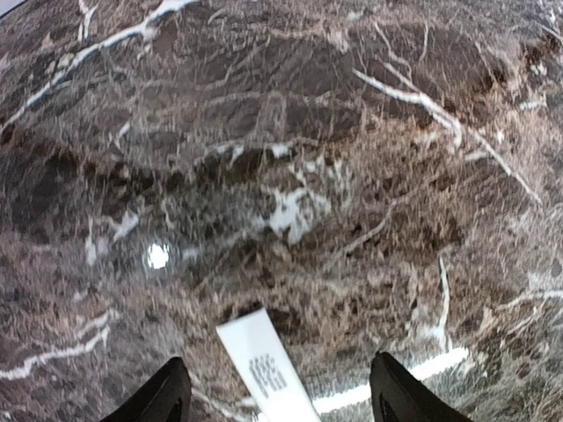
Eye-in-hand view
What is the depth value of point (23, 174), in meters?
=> 0.157 meters
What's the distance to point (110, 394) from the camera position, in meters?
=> 0.150 meters
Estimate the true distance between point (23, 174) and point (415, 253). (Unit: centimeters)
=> 25.8 centimeters
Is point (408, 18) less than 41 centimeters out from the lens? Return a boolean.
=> true
